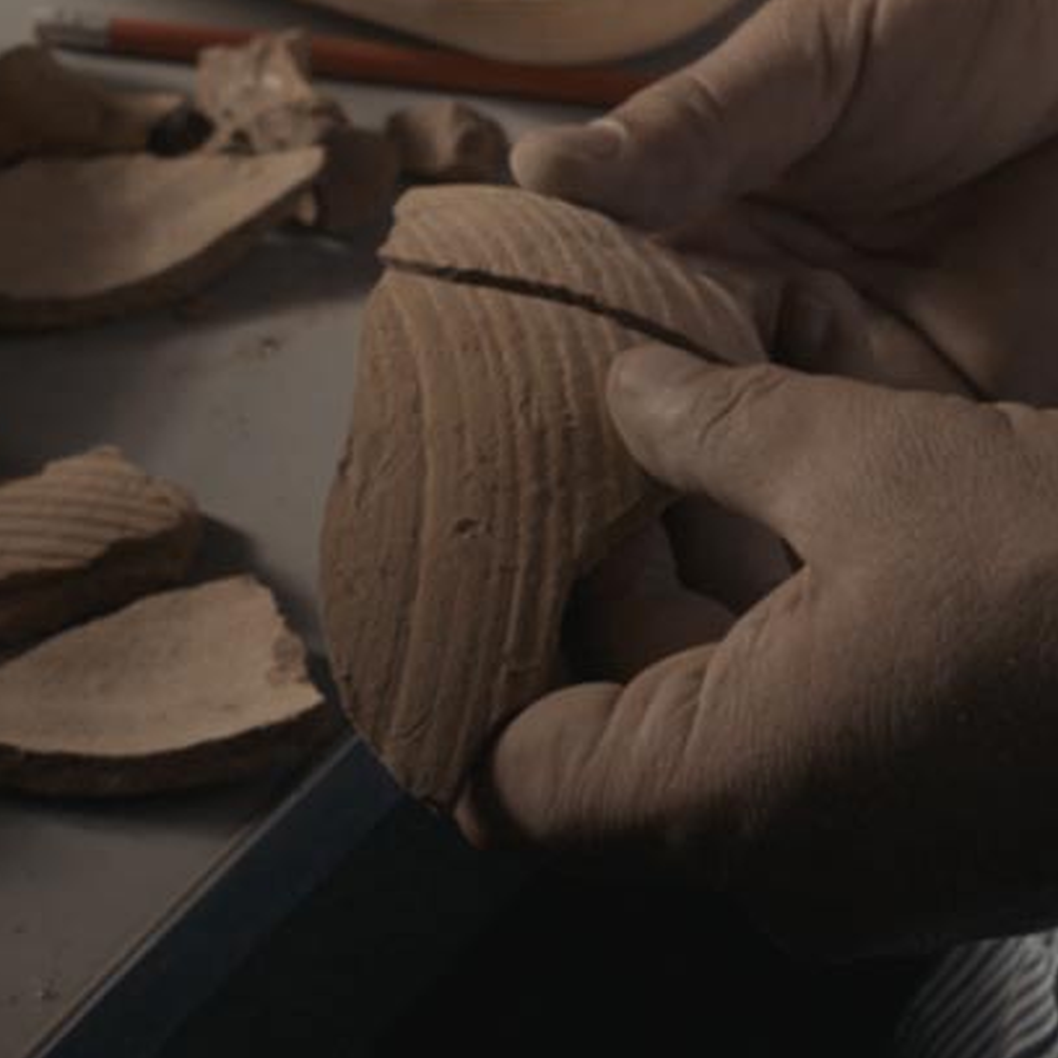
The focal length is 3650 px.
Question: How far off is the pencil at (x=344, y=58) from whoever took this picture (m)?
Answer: 0.908 m

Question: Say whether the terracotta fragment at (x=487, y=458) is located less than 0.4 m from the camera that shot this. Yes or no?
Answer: no

